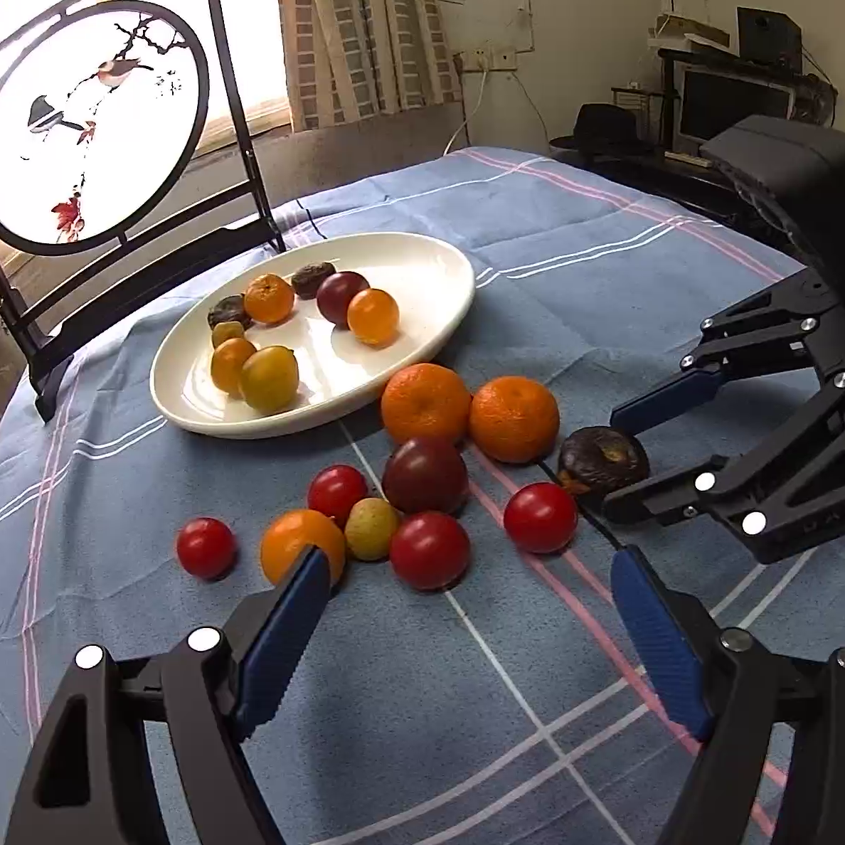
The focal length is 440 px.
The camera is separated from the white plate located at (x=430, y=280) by 33.2 centimetres.
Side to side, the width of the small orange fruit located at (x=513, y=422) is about 4.2 centimetres.
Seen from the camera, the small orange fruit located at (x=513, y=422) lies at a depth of 19.7 centimetres.
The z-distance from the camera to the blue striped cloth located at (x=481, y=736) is 13.0 centimetres.
